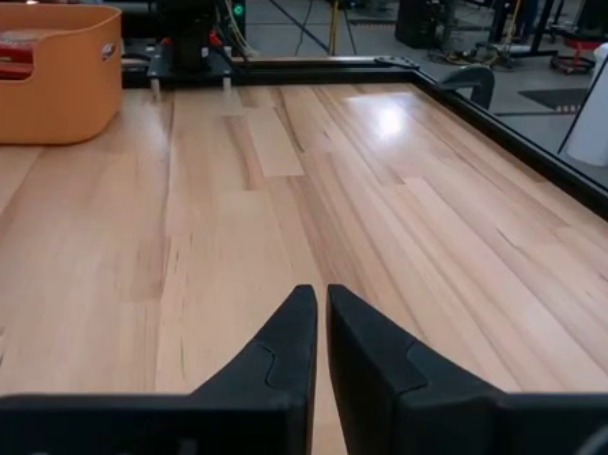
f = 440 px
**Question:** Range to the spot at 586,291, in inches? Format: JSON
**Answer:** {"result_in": 13.0}

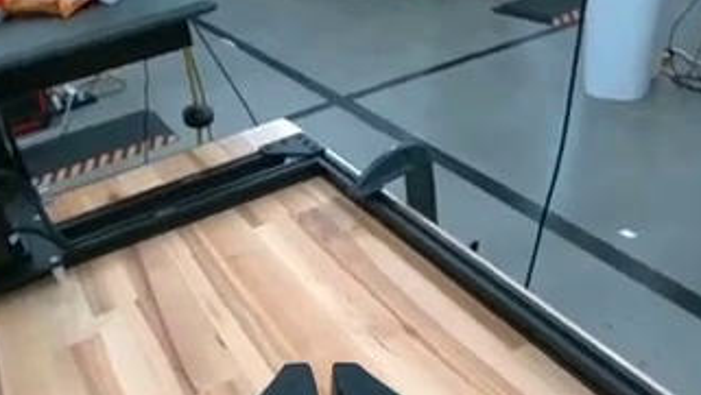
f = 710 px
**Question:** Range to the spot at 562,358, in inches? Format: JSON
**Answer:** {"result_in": 21.0}

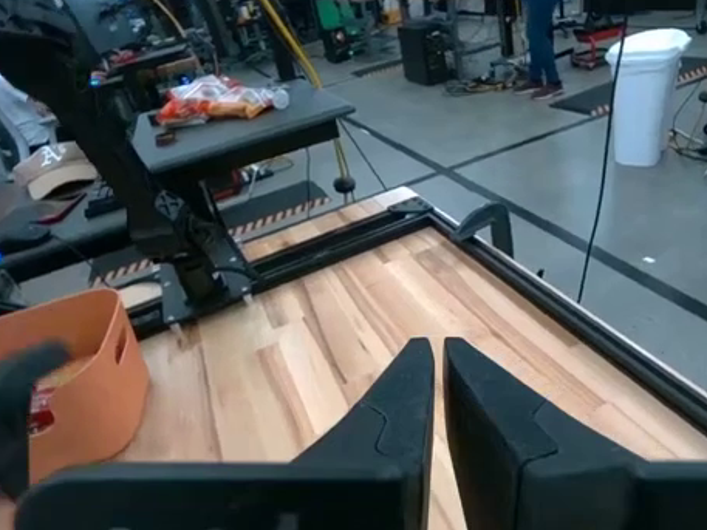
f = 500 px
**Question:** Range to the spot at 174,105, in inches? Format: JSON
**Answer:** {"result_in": 48.0}

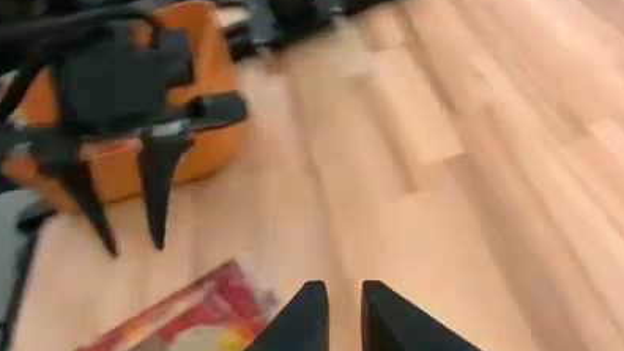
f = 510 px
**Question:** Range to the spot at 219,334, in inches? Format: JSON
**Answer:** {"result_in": 15.0}

